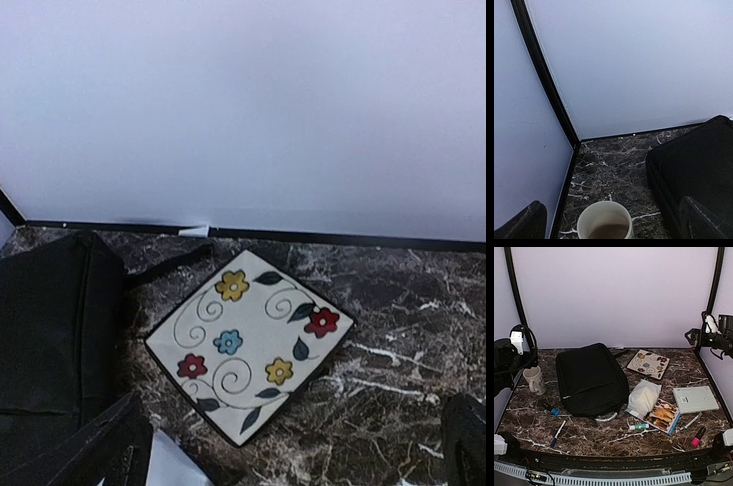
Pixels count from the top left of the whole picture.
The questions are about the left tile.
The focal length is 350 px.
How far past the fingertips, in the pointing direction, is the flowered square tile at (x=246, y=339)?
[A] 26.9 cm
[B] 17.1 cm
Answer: [A] 26.9 cm
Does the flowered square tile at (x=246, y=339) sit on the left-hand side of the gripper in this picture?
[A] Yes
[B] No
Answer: [A] Yes
